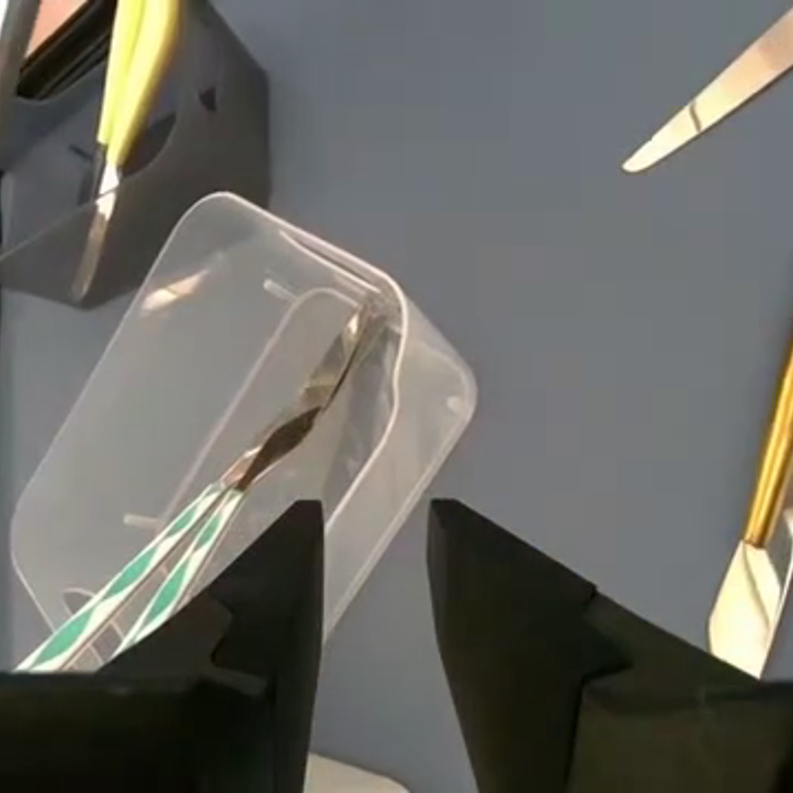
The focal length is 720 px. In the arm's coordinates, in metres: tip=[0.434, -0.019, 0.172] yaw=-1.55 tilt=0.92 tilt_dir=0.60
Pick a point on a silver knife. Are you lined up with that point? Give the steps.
Silver knife: at (743, 75)
Spot straight below the gripper: (637, 616)
Offset right in the picture ~ 0.072 m
Offset up in the picture ~ 0.190 m
Picture right, in the arm's axes = (cos(yaw), sin(yaw)) = (cos(-1.55), sin(-1.55)) = (0.021, -1.000)
Picture up, in the arm's axes = (-sin(yaw), cos(yaw)) = (1.000, 0.021)
Move = offset right * picture right + offset up * picture up = 0.072 * (0.021, -1.000) + 0.190 * (1.000, 0.021) = (0.192, -0.068) m
Goal = tip + move = (0.434, -0.019) + (0.192, -0.068) = (0.626, -0.087) m
Distance to move = sqrt(0.192**2 + (-0.068)**2) = 0.204 m
Lined up (within 0.02 m)? 0.204 >= 0.02, so no
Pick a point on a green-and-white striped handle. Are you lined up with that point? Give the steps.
Green-and-white striped handle: at (62, 648)
Spot straight below the gripper: (637, 616)
Offset right in the picture ~ -0.194 m
Offset up in the picture ~ -0.008 m
Picture right, in the arm's axes = (cos(yaw), sin(yaw)) = (cos(-1.55), sin(-1.55)) = (0.021, -1.000)
Picture up, in the arm's axes = (-sin(yaw), cos(yaw)) = (1.000, 0.021)
Move = offset right * picture right + offset up * picture up = -0.194 * (0.021, -1.000) + (-0.008) * (1.000, 0.021) = (-0.012, 0.194) m
Goal = tip + move = (0.434, -0.019) + (-0.012, 0.194) = (0.422, 0.175) m
Distance to move = sqrt((-0.012)**2 + 0.194**2) = 0.194 m
Lined up (within 0.02 m)? 0.194 >= 0.02, so no
